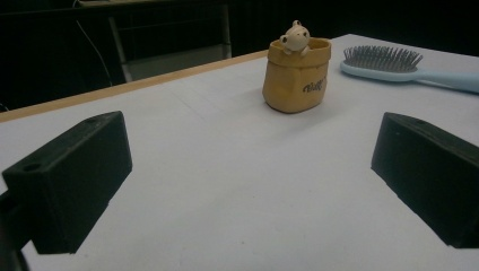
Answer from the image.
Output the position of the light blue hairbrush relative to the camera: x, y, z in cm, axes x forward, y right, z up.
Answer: (37.3, 26.1, 10.6)
